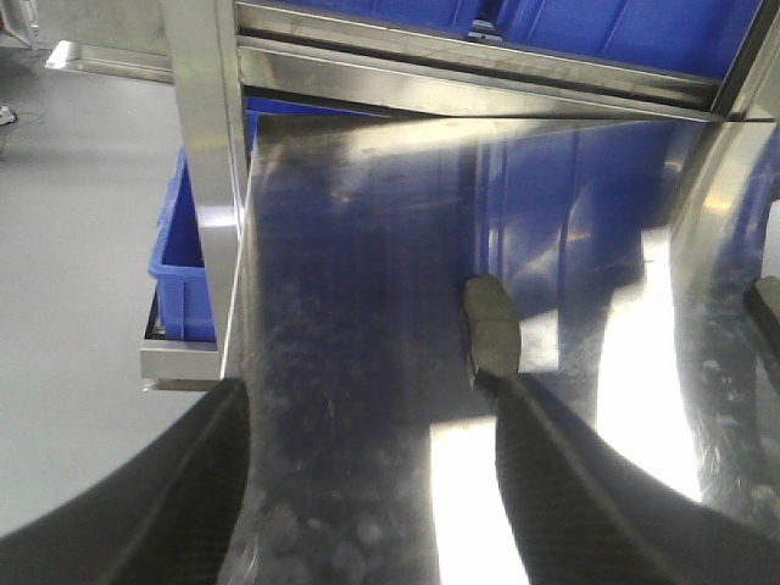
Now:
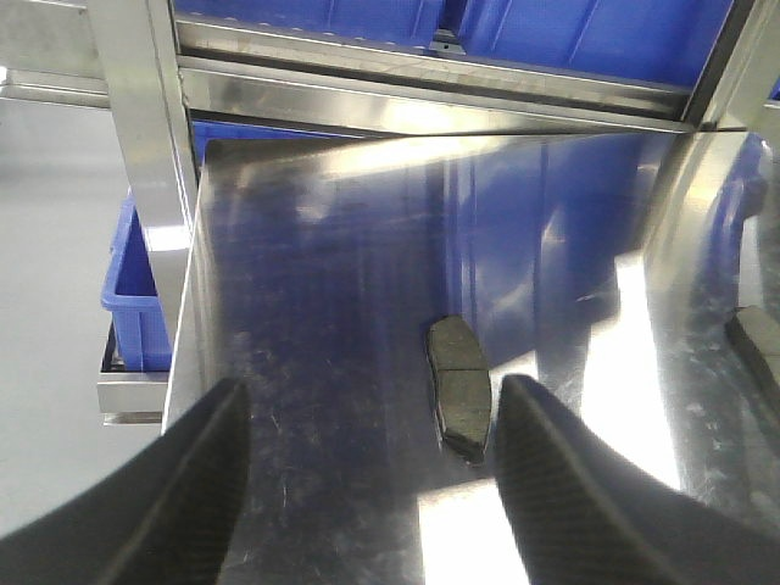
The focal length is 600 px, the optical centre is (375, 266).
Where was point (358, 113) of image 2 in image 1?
[399, 94]
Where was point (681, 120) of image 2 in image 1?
[711, 110]
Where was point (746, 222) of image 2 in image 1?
[773, 206]
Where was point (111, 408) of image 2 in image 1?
[151, 374]
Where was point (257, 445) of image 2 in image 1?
[308, 375]
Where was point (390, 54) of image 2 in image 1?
[432, 38]
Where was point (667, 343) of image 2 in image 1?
[687, 307]
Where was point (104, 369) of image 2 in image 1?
[146, 337]
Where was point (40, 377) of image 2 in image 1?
[82, 347]
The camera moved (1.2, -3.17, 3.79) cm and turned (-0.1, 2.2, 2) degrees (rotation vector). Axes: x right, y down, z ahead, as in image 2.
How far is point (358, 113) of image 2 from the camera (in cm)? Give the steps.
In image 1: (399, 94)
Lens distortion: small
Without the rotation = (399, 94) rotated by (0.1, -2.2, -2) degrees = (370, 93)
Parallax in y = 93 - 113 = -20 px
Pixels from centre = 93 - 266 = -173 px
Depth = (focal length * move down - pixels from centre * move ahead) / parallax = (600 * (-3.17) - (-173) * 3.79) / (-20) = (-1902 - (-655.67)) / (-20) = -1246.33 / (-20) = 62.3 cm
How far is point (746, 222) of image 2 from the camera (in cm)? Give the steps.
In image 1: (773, 206)
Lens distortion: small
Without the rotation = (773, 206) rotated by (0.1, -2.2, -2) degrees = (738, 193)
Parallax in y = 193 - 222 = -29 px
Pixels from centre = 193 - 266 = -73 px
Depth = (focal length * move down - pixels from centre * move ahead) / parallax = (600 * (-3.17) - (-73) * 3.79) / (-29) = (-1902 - (-276.67)) / (-29) = -1625.33 / (-29) = 56.0 cm
